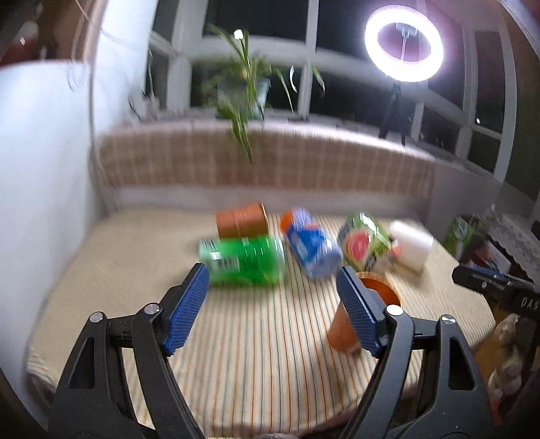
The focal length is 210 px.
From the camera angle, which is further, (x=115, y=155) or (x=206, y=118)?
(x=206, y=118)

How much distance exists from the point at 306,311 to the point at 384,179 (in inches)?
16.21

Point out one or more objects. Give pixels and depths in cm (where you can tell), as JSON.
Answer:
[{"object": "cup", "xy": [344, 331], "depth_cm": 19.1}, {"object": "glowing ring light", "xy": [403, 44]}]

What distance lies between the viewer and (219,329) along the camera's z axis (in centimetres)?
22.9

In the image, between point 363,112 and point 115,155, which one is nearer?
point 115,155

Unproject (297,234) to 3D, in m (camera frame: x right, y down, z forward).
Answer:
(0.045, 0.028, 0.340)

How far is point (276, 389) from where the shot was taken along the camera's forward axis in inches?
6.53

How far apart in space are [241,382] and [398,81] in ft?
2.577

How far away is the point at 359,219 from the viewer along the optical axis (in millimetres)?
339

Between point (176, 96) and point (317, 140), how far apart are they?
894 millimetres

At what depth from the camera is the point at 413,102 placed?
1.080 metres

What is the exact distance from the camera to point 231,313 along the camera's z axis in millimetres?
253

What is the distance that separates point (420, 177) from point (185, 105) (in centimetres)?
116.1

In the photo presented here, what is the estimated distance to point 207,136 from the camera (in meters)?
0.397

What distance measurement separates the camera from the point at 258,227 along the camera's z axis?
0.352 m

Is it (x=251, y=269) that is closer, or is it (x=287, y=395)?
(x=287, y=395)

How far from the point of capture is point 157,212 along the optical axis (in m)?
0.448

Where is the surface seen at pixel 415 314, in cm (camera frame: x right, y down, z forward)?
(23.7, 15.9, 24.9)
